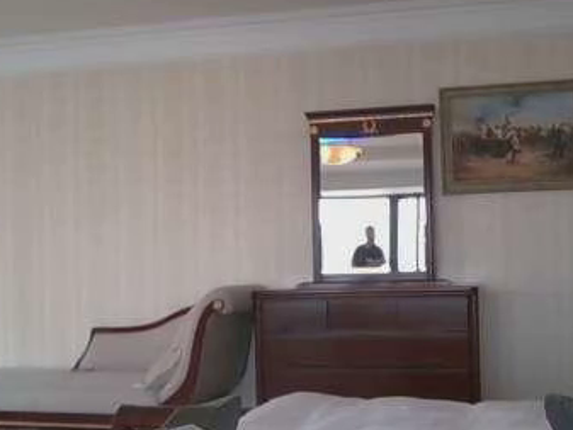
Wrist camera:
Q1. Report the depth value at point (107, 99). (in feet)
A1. 14.2ft

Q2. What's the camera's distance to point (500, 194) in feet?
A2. 12.0ft

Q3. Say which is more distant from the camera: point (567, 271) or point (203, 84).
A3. point (203, 84)

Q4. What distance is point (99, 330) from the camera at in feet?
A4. 13.5ft

